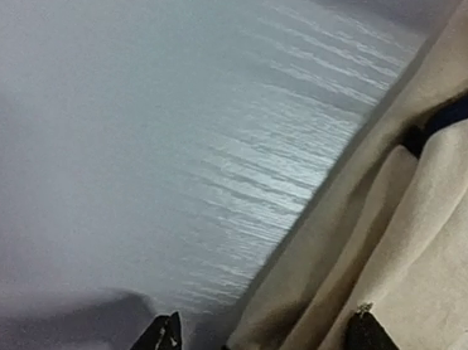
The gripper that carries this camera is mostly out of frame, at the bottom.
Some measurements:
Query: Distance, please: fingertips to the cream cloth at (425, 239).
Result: about 0.054 m
